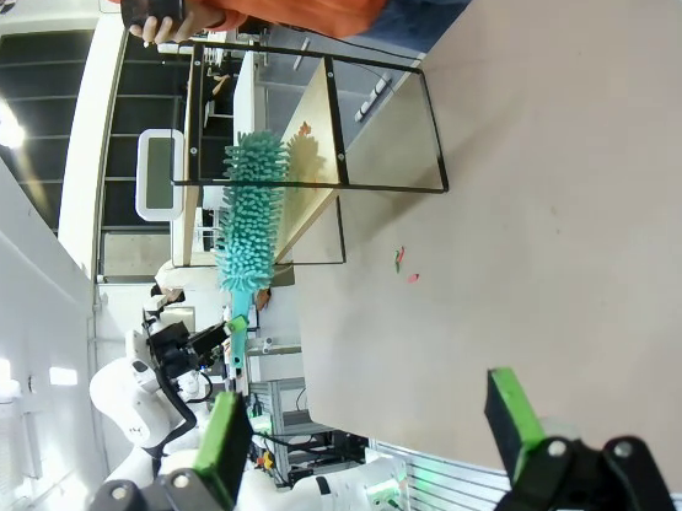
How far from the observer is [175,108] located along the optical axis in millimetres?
6417

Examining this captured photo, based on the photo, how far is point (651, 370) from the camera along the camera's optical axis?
30.1 cm

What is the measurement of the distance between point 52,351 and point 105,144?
3.402 meters

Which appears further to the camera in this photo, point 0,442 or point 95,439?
point 95,439

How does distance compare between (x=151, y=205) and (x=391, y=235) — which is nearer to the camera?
(x=151, y=205)

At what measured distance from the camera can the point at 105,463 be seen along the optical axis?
5156 mm

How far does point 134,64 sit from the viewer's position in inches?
244.83

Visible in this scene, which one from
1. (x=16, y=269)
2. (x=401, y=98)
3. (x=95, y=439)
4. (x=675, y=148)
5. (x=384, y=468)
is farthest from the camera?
(x=95, y=439)

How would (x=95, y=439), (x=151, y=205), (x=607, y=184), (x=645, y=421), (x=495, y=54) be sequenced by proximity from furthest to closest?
1. (x=95, y=439)
2. (x=151, y=205)
3. (x=495, y=54)
4. (x=607, y=184)
5. (x=645, y=421)

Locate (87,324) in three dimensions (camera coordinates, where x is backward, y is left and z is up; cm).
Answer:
(-531.6, 346.5, -94.8)

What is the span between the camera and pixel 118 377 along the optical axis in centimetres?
70.8

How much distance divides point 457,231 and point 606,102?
27.3 cm

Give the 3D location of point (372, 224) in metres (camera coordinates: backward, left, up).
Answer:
(-0.815, -0.059, 0.058)

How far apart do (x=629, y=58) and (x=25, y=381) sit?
13.361 ft

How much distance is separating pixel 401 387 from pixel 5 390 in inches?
125.93

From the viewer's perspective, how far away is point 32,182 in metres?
5.115

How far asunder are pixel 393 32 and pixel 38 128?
6.748 metres

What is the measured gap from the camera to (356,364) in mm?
902

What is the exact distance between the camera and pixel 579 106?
37.1cm

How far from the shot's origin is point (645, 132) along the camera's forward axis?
0.995 ft

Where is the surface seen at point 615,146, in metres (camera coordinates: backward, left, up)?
(-0.337, -0.247, 0.098)

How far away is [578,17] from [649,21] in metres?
0.089

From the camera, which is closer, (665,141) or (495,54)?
(665,141)
